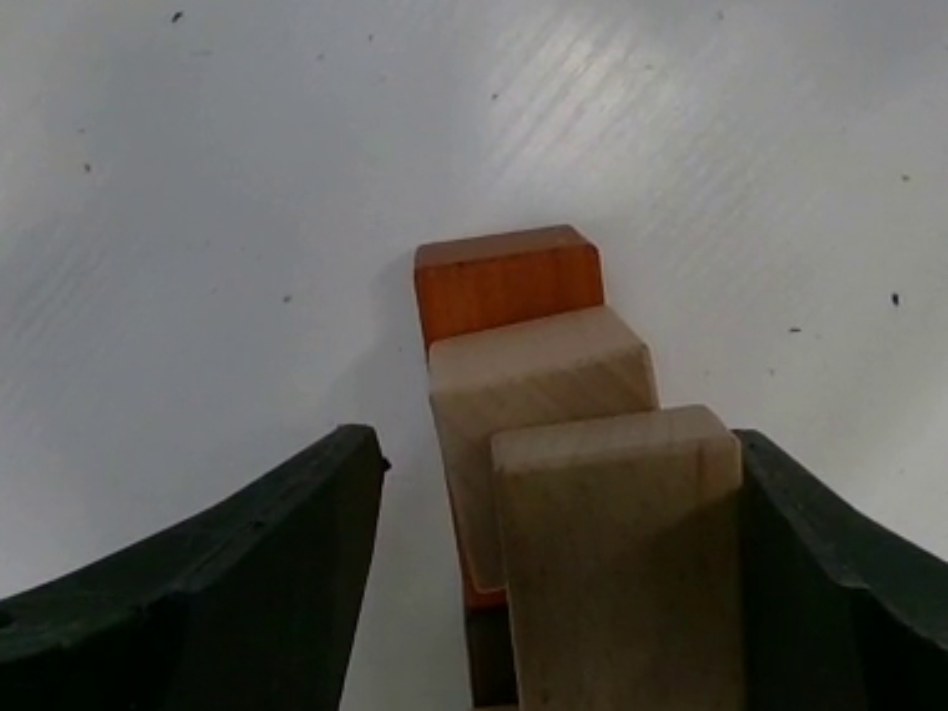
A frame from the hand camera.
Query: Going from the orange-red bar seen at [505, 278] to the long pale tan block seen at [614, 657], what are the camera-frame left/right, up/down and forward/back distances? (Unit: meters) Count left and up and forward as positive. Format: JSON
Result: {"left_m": -0.016, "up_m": -0.049, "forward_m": -0.031}
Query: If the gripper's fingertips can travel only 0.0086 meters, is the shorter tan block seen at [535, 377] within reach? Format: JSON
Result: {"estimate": false}
